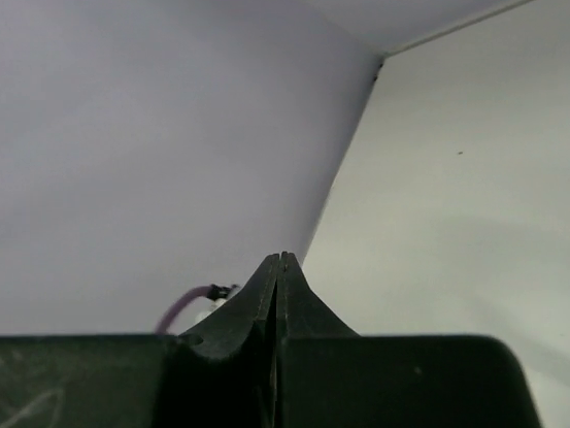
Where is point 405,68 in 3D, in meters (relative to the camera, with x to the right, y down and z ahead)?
(0.212, -0.256, 0.706)

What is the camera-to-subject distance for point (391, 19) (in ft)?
2.252

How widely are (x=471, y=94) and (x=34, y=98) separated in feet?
2.141

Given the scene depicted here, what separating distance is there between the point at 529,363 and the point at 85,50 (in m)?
0.735

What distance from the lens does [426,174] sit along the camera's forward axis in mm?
550

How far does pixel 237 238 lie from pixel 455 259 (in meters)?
0.435

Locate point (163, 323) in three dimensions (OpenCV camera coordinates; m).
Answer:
(-0.219, 0.197, 0.740)

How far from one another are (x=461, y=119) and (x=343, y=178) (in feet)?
0.866

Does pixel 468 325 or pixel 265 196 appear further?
pixel 265 196

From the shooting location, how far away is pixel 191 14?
0.710 meters

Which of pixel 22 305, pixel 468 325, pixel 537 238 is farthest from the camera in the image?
pixel 22 305

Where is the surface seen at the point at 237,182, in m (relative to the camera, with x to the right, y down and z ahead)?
(-0.089, -0.060, 0.770)

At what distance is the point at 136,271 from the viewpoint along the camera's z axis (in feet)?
2.383

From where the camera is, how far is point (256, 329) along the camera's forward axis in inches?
3.19

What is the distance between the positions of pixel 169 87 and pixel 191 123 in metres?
0.071

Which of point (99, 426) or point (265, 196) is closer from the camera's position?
point (99, 426)

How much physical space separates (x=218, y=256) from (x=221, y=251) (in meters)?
0.011

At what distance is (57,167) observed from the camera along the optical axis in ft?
2.186

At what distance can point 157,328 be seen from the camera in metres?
0.745

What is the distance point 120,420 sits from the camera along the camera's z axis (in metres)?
0.030

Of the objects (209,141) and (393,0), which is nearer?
(393,0)

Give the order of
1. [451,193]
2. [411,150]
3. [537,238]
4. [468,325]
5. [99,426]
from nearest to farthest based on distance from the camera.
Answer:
[99,426] < [537,238] < [468,325] < [451,193] < [411,150]

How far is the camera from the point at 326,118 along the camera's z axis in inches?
32.17
